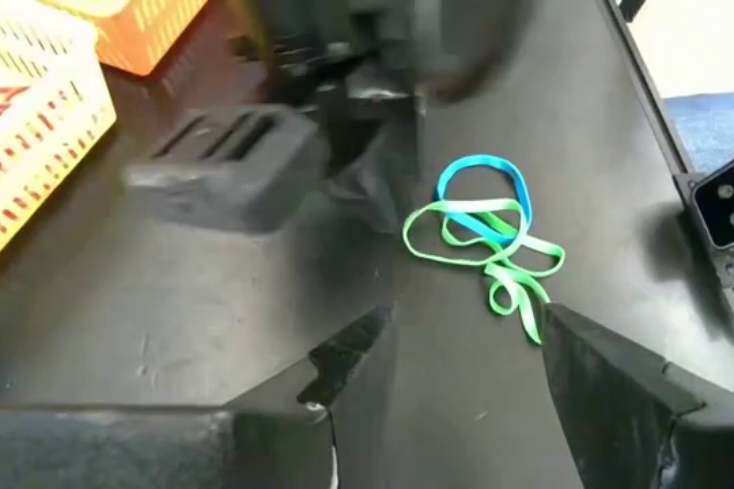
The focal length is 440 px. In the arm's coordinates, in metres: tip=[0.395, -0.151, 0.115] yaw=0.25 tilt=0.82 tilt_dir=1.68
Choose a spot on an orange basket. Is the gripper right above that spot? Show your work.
Orange basket: pixel (140, 26)
Going straight down, the gripper lands at: (403, 393)
Error right in the image: about -0.154 m
Error up in the image: about 0.183 m
Image right, in the arm's axes = (cos(yaw), sin(yaw)) = (cos(0.25), sin(0.25)) = (0.969, 0.247)
Image up, in the arm's axes = (-sin(yaw), cos(yaw)) = (-0.247, 0.969)
Move = error right * image right + error up * image up = -0.154 * (0.969, 0.247) + 0.183 * (-0.247, 0.969) = (-0.194, 0.139) m
New position = tip + move = (0.395, -0.151) + (-0.194, 0.139) = (0.201, -0.012) m
Length of the move = sqrt((-0.194)^2 + 0.139^2) = 0.239 m
Lined up (within 0.02 m)? 0.239 >= 0.02, so no
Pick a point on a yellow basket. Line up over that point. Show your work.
Yellow basket: pixel (41, 136)
Going straight down, the gripper lands at: (403, 393)
Error right in the image: about -0.177 m
Error up in the image: about 0.105 m
Image right, in the arm's axes = (cos(yaw), sin(yaw)) = (cos(0.25), sin(0.25)) = (0.969, 0.247)
Image up, in the arm's axes = (-sin(yaw), cos(yaw)) = (-0.247, 0.969)
Move = error right * image right + error up * image up = -0.177 * (0.969, 0.247) + 0.105 * (-0.247, 0.969) = (-0.197, 0.058) m
New position = tip + move = (0.395, -0.151) + (-0.197, 0.058) = (0.198, -0.093) m
Length of the move = sqrt((-0.197)^2 + 0.058^2) = 0.205 m
Lined up to begin with (within 0.02 m)? 0.205 >= 0.02, so no
